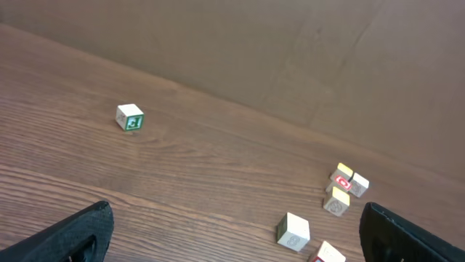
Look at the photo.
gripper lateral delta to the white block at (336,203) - 6.6 inches to the right
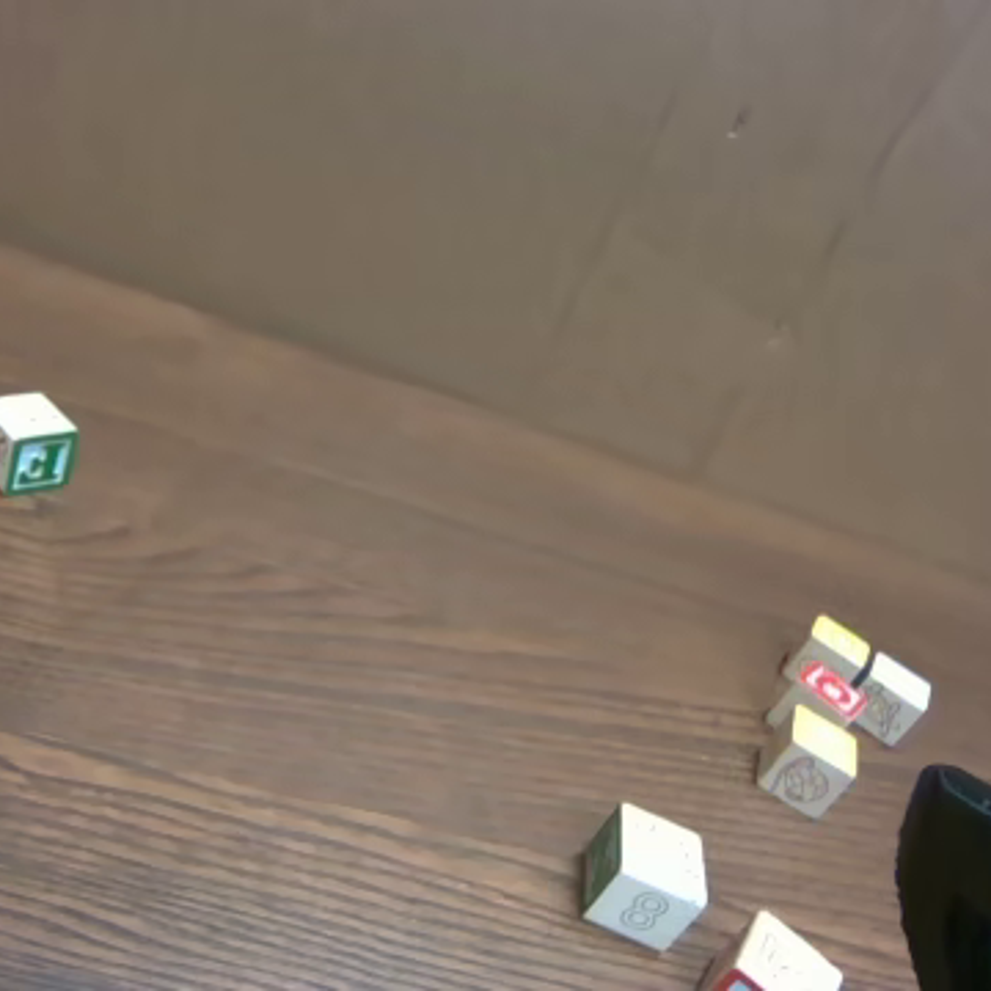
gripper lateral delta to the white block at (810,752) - 6.6 inches to the right
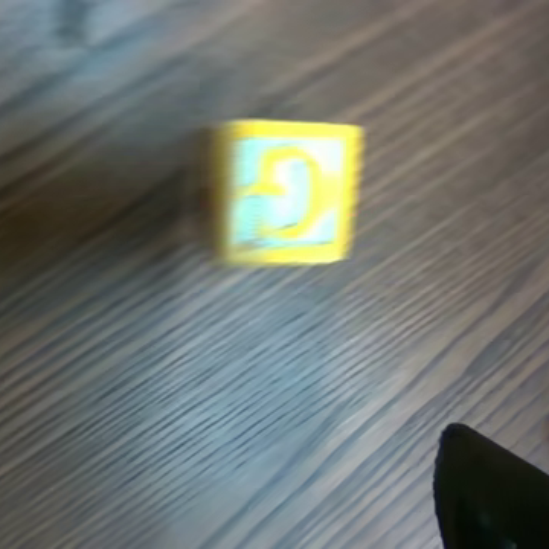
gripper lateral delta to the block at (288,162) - 0.7 inches to the right
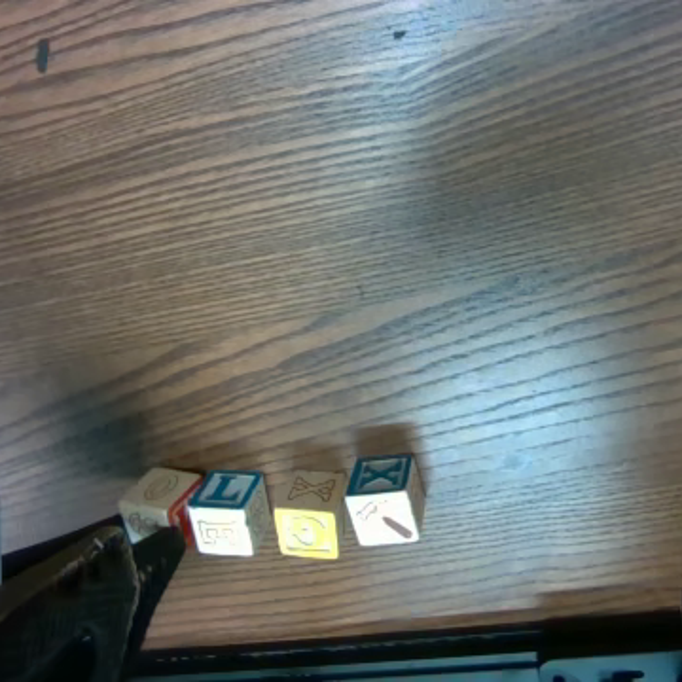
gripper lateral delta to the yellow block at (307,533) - 1.9 inches to the left
